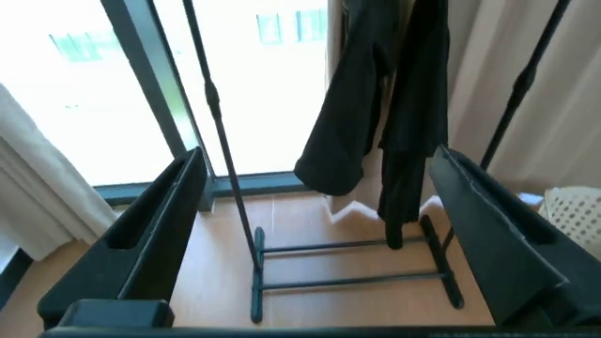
Prompt: How much further from the lens than the point at (469, 117) is the point at (196, 293)?
A: 623mm
B: 173mm
C: 406mm
D: 265mm
Response: B

Prompt: What's the distance from my viewpoint to the point at (417, 294)?
A: 3590mm
B: 2041mm
C: 6314mm
D: 1161mm
Response: D

Prompt: Identify the one closer to the camera: the point at (555, 38) or the point at (17, 222).
A: the point at (555, 38)
B: the point at (17, 222)
Response: A

Prompt: Need depth of the point at (236, 294) from the camera.
A: 213mm
B: 1225mm
C: 382mm
D: 684mm
Response: B

